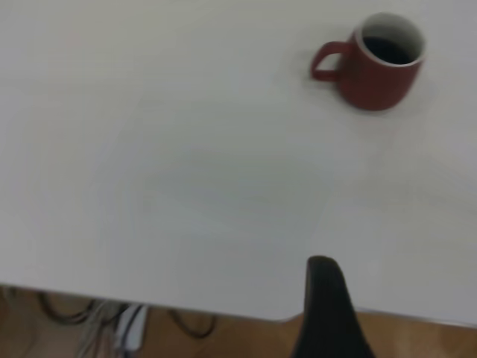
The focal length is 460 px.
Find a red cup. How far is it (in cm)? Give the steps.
Location: (378, 66)
Opposite edges: (348, 40), (411, 85)
Size in the image = sqrt((411 - 348)**2 + (85 - 40)**2) = 77 px
Physical size ~ 8.9 cm
Depth = focal length * physical size / size in the image = 460 * 8.9 / 77 = 53.2 cm
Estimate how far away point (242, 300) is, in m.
0.470
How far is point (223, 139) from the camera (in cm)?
54.7
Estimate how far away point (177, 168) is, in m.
0.527
